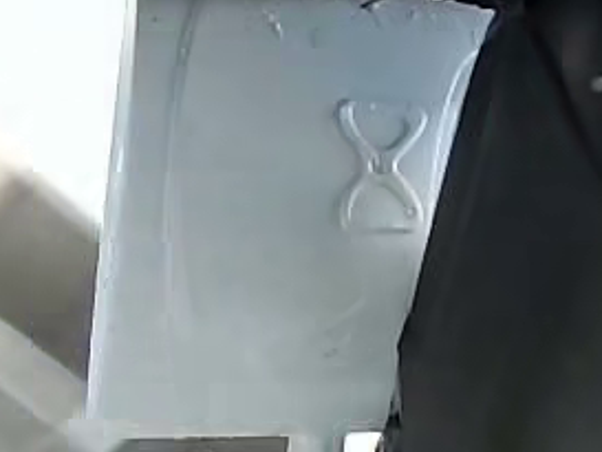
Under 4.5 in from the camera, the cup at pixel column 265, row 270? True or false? true
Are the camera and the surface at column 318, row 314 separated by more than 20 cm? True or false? false
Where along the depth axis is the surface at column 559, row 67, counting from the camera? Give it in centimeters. 5.0 cm
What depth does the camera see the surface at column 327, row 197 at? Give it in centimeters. 7.8 cm
